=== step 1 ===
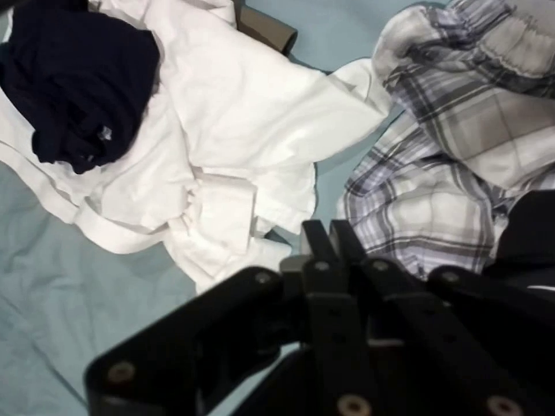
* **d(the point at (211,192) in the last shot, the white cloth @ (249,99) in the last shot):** 12.1 centimetres
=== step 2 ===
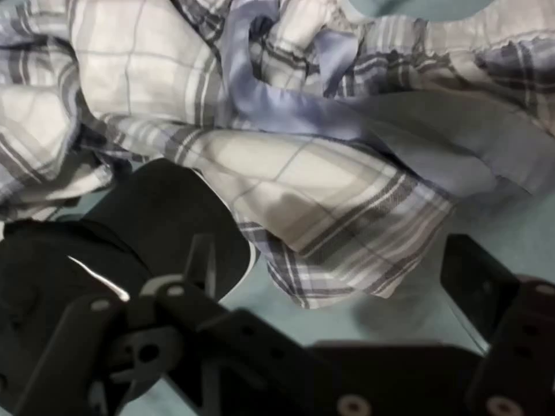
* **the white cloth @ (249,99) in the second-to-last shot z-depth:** 47.6 centimetres
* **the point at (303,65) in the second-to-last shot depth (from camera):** 48.7 centimetres
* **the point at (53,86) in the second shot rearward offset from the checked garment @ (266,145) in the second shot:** 4.2 centimetres
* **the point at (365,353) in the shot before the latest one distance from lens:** 8.6 centimetres
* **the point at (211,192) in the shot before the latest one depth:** 51.4 centimetres
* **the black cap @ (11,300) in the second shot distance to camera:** 29.5 centimetres
